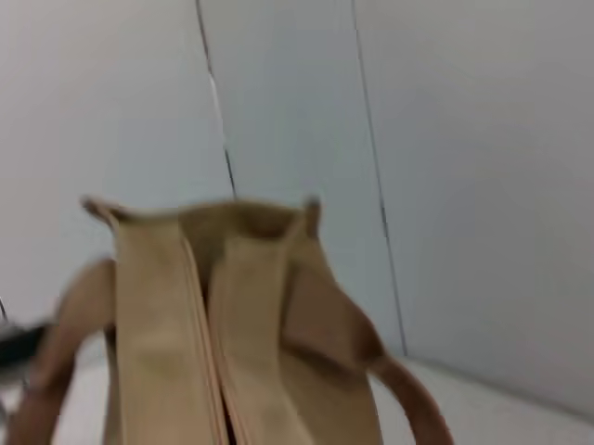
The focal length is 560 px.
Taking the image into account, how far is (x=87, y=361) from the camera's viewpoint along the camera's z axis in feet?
2.918

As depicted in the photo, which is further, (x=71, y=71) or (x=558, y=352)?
(x=71, y=71)

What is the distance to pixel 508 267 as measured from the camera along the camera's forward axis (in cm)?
58.5

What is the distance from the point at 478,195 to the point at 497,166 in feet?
0.131

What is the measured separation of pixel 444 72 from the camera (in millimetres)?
576

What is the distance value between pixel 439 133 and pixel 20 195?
22.94 inches

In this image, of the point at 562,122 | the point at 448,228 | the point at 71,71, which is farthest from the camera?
the point at 71,71

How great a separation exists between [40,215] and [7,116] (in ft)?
0.473

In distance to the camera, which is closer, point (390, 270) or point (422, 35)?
point (422, 35)

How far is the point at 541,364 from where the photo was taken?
1.931 feet

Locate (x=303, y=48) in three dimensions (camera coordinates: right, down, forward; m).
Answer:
(0.000, -0.240, 0.771)

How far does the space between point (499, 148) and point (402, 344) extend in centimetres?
31.8

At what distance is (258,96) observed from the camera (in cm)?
87.3

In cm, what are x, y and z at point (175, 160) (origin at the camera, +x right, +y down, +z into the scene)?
(-20.8, -10.3, 92.0)

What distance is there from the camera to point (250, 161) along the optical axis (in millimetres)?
934

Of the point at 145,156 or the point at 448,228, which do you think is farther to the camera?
the point at 145,156

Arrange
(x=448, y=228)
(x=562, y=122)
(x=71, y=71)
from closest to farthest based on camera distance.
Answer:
(x=562, y=122), (x=448, y=228), (x=71, y=71)

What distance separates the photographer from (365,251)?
2.538ft

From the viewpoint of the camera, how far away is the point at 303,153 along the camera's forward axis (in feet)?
2.724

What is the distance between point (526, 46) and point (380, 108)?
0.655 feet

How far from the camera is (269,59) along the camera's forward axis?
2.733 feet

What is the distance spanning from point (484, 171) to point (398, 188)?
125 mm

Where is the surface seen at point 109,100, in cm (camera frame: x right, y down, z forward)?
(-29.5, -18.7, 85.8)
